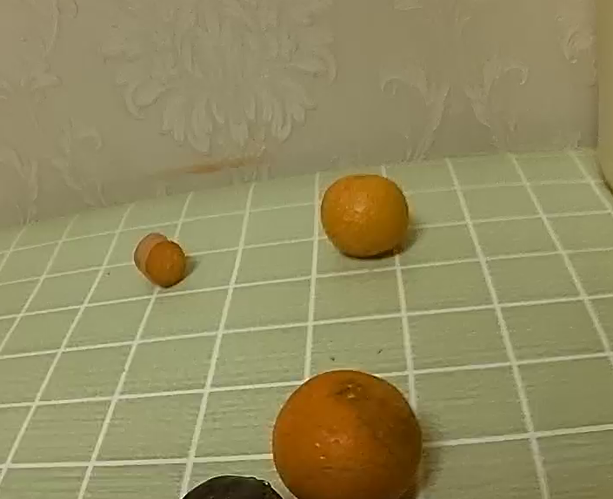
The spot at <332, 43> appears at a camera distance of 36 cm.
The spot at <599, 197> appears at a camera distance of 31 cm.
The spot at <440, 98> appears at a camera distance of 38 cm.
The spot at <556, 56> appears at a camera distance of 36 cm.
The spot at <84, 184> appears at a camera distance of 41 cm.
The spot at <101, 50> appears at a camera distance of 37 cm.
